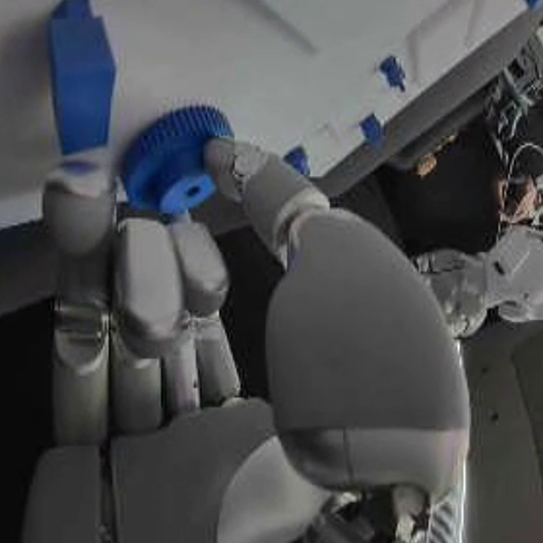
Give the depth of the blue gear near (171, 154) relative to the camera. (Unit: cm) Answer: The z-distance from the camera to the blue gear near (171, 154) is 10.1 centimeters.
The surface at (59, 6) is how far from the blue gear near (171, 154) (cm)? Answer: The distance separating the blue gear near (171, 154) and the surface at (59, 6) is roughly 6.7 centimeters.
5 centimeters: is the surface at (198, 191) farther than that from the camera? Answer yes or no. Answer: yes
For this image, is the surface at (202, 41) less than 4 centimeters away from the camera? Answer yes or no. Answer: no
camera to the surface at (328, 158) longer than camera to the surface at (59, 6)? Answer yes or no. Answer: yes
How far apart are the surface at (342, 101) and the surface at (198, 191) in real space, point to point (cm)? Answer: The actual distance between the surface at (342, 101) and the surface at (198, 191) is close to 12.9 centimeters.
